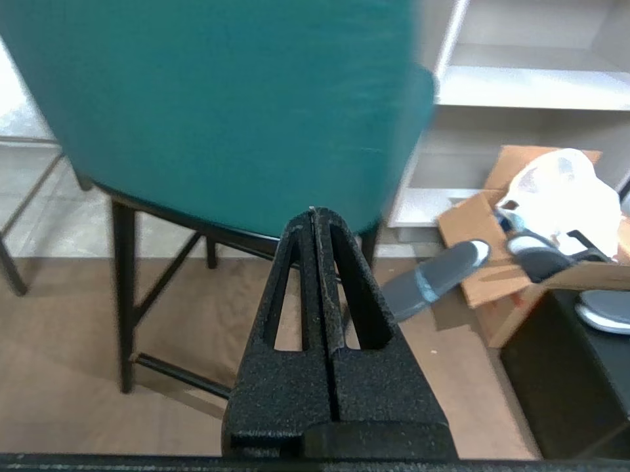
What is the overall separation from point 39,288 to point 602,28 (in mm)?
1614

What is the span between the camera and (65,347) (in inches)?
34.73

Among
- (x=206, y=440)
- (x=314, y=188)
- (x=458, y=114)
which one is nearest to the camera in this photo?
(x=314, y=188)

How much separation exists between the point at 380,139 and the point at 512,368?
813mm

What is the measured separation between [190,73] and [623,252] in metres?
1.04

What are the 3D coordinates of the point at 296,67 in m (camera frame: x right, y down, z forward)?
(-0.012, -0.103, 0.258)

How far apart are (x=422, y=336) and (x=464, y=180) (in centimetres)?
55.4

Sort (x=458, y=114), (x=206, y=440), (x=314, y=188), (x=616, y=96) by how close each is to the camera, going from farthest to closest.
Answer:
(x=458, y=114) → (x=616, y=96) → (x=206, y=440) → (x=314, y=188)

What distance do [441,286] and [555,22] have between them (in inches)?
31.08

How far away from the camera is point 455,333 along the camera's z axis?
1.04 meters

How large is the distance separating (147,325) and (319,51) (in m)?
0.87

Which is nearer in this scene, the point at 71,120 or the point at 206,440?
the point at 71,120

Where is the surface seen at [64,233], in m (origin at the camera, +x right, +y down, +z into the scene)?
(-0.701, -0.006, 1.115)

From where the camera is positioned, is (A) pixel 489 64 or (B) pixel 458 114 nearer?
(A) pixel 489 64

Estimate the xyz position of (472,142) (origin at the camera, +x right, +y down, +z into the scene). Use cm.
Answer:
(51.2, -30.7, 142.7)

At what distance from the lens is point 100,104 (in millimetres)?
320

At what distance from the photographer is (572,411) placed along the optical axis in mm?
769

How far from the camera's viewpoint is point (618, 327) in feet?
2.43

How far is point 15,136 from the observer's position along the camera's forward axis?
1421mm

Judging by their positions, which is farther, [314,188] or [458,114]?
[458,114]

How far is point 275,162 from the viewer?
322 millimetres

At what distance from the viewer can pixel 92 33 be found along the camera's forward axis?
26.7cm

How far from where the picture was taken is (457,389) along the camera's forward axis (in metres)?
0.93
